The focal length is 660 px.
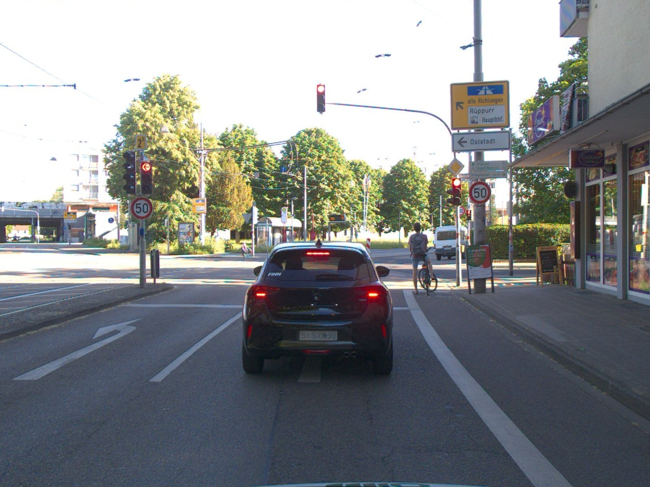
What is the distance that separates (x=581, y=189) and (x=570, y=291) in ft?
9.06

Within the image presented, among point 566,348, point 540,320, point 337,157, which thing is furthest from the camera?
point 337,157

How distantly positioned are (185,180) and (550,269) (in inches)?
1783

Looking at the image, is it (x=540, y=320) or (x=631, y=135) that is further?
(x=631, y=135)

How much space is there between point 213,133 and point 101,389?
56.6m

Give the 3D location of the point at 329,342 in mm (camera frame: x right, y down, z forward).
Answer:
(49, 987, 6872)

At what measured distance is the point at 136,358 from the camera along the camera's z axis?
8.21 m

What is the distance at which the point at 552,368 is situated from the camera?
302 inches

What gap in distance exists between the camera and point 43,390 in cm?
652

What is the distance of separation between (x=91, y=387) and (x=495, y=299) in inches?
403

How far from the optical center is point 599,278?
1565 cm

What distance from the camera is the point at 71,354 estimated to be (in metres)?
8.45

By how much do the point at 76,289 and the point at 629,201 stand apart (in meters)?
14.5

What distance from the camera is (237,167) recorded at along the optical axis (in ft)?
214

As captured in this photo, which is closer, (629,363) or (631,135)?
(629,363)

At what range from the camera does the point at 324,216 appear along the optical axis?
7611cm

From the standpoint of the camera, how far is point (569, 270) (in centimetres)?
1867

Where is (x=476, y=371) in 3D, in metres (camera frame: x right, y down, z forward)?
(1.75, 1.41, 7.57)

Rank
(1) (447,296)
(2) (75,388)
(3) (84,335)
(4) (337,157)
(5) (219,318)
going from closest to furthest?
(2) (75,388)
(3) (84,335)
(5) (219,318)
(1) (447,296)
(4) (337,157)

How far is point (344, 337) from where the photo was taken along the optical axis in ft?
22.6

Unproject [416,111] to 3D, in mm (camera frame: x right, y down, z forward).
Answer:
(2883, -3969, 20622)

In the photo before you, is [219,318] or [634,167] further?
[634,167]

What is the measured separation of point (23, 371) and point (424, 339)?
547cm
